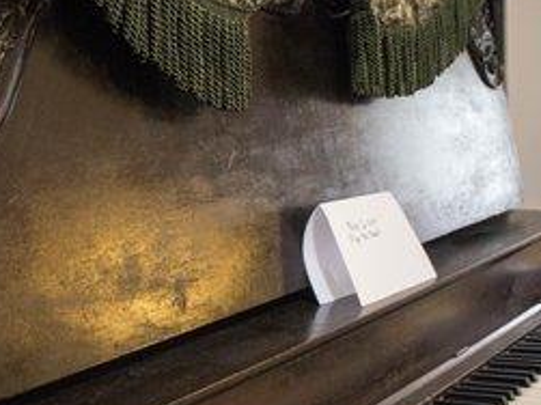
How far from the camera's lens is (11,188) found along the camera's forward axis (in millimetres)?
1012

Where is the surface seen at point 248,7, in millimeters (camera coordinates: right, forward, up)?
(-28, 1250, 243)

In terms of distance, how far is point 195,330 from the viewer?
4.16ft

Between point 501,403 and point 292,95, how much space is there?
59 cm

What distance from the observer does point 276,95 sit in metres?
1.46

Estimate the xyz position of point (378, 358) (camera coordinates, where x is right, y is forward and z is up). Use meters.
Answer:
(0.16, 1.50, -0.23)

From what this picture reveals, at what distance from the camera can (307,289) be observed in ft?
4.87

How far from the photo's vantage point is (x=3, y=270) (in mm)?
989

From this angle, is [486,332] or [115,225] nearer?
[115,225]

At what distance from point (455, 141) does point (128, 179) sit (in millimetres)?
990

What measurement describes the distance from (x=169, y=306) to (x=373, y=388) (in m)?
0.43

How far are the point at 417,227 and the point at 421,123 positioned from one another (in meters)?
0.20

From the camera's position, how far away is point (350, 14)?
4.99ft

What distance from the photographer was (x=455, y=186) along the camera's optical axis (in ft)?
6.53

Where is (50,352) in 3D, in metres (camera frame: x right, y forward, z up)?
(-0.23, 1.03, -0.16)

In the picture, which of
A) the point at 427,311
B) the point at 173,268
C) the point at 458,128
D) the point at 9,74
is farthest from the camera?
the point at 458,128

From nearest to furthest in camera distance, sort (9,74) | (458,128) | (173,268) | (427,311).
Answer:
(9,74), (173,268), (427,311), (458,128)

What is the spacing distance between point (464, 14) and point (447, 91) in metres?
0.24

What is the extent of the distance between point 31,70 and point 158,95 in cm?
21

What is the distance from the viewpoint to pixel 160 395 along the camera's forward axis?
3.43 feet

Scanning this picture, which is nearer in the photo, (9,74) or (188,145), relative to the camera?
(9,74)

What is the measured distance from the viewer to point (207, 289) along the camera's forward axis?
1270 mm

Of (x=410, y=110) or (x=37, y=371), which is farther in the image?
(x=410, y=110)
